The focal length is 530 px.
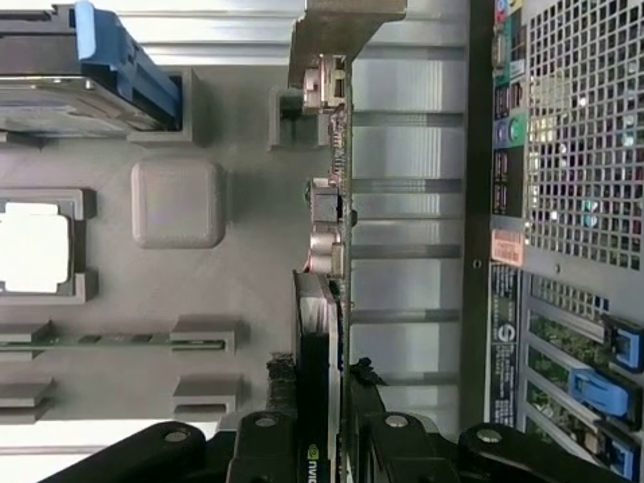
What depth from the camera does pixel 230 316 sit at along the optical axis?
1.033 feet

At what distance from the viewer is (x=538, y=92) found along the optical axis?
254 mm

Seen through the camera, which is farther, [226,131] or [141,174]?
[226,131]

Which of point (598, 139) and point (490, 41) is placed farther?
point (490, 41)

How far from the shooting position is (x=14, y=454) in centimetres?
31.9

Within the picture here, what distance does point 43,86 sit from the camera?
158 millimetres

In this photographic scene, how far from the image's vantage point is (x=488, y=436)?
0.104 metres

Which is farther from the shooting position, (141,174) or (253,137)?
(253,137)

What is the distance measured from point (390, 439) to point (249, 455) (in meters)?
0.027

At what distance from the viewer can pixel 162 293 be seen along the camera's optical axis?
30.9 centimetres

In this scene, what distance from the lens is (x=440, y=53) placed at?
314 millimetres

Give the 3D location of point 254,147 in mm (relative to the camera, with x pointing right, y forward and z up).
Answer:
(-39, 305, 55)

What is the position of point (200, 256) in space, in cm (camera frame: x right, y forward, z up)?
(-7.1, 30.9, -0.9)

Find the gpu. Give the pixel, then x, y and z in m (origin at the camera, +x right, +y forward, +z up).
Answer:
(328, 280), at (0.002, 0.155, -0.011)

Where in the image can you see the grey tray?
(219, 280)

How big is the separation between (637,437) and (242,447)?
157 mm

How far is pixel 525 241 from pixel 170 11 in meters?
0.235

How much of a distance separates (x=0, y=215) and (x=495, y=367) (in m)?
0.295

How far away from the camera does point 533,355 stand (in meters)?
0.303
